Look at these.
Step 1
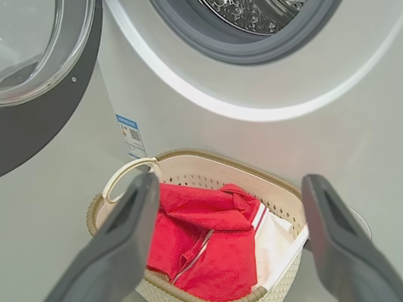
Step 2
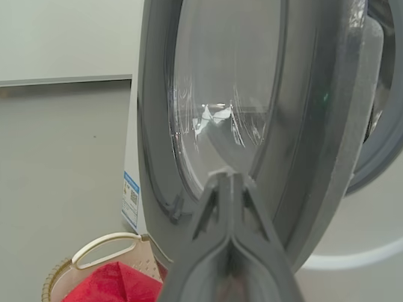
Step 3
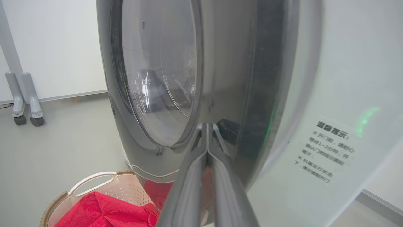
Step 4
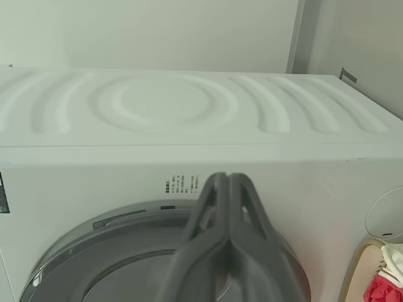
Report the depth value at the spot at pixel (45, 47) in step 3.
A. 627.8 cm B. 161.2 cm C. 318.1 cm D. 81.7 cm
D
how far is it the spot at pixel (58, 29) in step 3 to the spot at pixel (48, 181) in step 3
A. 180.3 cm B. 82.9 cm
B
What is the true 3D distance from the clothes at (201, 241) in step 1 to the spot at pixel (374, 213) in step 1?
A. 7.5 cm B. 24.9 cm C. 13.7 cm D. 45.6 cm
B
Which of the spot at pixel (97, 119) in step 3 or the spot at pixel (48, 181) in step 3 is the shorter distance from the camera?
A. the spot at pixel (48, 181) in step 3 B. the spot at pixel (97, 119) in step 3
A
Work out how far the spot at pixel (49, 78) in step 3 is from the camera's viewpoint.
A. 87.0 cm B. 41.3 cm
A
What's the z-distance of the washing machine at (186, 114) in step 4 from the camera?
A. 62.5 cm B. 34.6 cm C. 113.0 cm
A
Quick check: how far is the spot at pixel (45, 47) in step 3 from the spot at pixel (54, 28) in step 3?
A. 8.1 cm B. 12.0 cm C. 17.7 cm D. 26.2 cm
B
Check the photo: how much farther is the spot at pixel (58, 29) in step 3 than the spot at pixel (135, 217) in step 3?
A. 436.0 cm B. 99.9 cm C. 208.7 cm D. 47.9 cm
D
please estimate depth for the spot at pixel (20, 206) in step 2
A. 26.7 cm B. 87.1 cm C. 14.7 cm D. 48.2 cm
B
